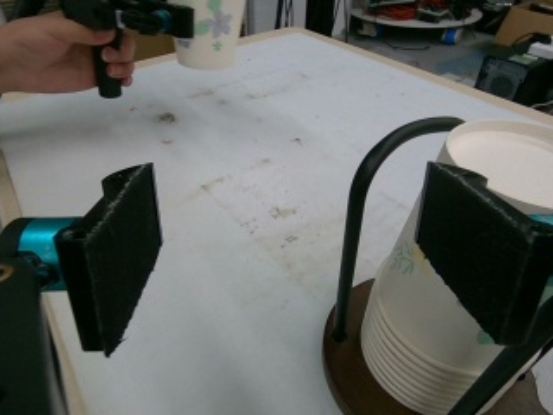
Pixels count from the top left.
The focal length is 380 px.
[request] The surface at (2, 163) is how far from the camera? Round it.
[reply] 36 centimetres.
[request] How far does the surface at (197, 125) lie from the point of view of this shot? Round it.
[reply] 42 centimetres.
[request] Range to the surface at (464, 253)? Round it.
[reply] 9 centimetres.
